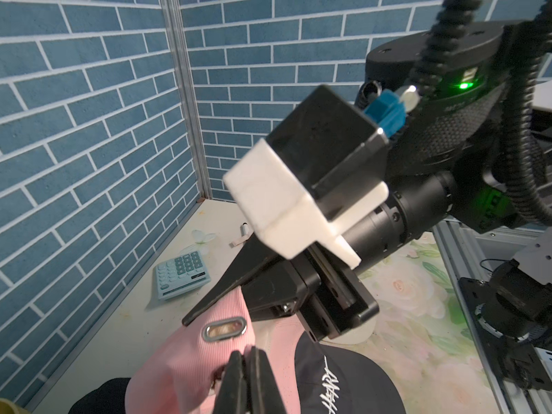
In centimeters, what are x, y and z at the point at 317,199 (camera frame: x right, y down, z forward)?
(1.3, -0.2, 7.6)

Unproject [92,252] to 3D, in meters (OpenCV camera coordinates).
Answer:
(-0.395, 0.091, 0.447)

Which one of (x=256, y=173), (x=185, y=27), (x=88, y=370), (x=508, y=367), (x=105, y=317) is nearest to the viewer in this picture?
(x=256, y=173)

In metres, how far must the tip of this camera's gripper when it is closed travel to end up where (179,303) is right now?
0.473

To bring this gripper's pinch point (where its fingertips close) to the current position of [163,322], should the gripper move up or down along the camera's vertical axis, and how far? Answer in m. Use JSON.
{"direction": "down", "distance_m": 0.174}

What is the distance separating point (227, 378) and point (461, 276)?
0.677 metres

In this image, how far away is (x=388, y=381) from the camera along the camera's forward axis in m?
0.388

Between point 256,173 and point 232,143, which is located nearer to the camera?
point 256,173

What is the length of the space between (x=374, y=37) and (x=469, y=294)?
1.828ft

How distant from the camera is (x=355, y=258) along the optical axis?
0.124 metres

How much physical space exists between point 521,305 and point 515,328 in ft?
0.179

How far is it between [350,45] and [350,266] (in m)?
0.595

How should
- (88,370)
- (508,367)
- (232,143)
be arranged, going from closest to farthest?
(88,370)
(508,367)
(232,143)

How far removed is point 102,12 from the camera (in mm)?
426

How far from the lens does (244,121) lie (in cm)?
72.9

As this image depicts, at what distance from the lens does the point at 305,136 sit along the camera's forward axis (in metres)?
0.078

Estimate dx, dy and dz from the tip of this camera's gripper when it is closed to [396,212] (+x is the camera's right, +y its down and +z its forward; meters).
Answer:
(0.090, -0.052, 0.074)

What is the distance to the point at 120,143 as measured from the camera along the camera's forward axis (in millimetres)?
494

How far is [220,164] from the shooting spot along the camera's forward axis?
82.3 centimetres

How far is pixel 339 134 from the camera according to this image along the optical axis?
75 mm

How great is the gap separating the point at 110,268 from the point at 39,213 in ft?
0.655

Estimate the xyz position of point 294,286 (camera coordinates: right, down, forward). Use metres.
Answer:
(0.009, 0.040, 0.122)

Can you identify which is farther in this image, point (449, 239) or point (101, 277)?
point (449, 239)

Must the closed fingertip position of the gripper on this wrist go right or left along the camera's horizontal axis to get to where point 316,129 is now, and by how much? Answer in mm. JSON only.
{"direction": "right", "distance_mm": 24}

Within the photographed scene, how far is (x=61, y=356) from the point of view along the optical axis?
391 mm

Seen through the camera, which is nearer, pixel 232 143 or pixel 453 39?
pixel 453 39

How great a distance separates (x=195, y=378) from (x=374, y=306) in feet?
0.314
